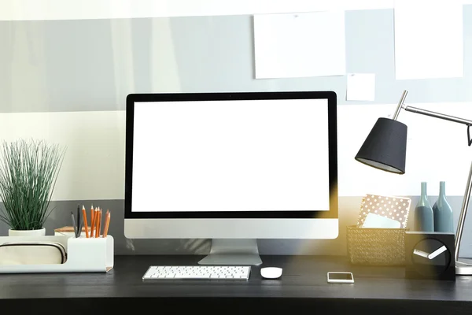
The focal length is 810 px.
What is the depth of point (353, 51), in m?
2.666
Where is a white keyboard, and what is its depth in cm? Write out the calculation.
Pixel: (197, 272)
Opposite edges: (144, 274), (250, 272)
Span in pixels = √((250 - 144)² + (274 - 272)²) = 106 px
True span ≈ 28.5 cm
Depth = focal length · true span / span in pixels = 810 · 28.5 / 106 = 217.8 cm
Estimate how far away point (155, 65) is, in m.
2.709
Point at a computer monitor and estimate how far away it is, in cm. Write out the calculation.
Pixel: (231, 168)
Opposite edges: (126, 170), (337, 168)
Span in pixels = √((337 - 126)² + (170 - 168)²) = 211 px
True span ≈ 62.8 cm
Depth = focal length · true span / span in pixels = 810 · 62.8 / 211 = 241.1 cm
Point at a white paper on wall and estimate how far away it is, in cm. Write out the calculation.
Pixel: (300, 45)
Opposite edges: (255, 47), (344, 42)
Span in pixels = √((344 - 255)² + (47 - 42)²) = 89 px
True span ≈ 29.5 cm
Depth = focal length · true span / span in pixels = 810 · 29.5 / 89 = 268.5 cm
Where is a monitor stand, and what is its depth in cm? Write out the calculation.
Pixel: (233, 252)
Opposite edges: (198, 261), (258, 251)
Span in pixels = √((258 - 198)² + (261 - 251)²) = 61 px
True span ≈ 18.5 cm
Depth = focal length · true span / span in pixels = 810 · 18.5 / 61 = 245.7 cm
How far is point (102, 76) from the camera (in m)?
2.716
